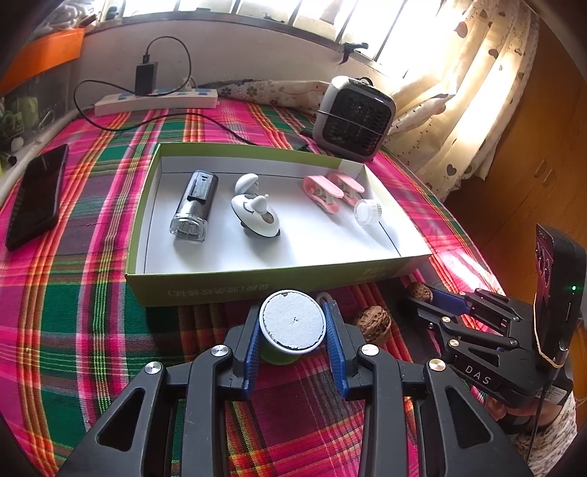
Could you tell me how far apart point (204, 248) and point (269, 162) really are in mm? Format: JSON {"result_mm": 123}
How much distance separates the camera from point (335, 198) in mm? Format: JSON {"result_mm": 254}
Which object, point (204, 248) or point (330, 171), has more distance to the camera? Format: JSON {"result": "point (330, 171)"}
Compute the norm of the vector from point (401, 72) to point (330, 171). (Unit: mm) Format: JSON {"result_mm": 620}
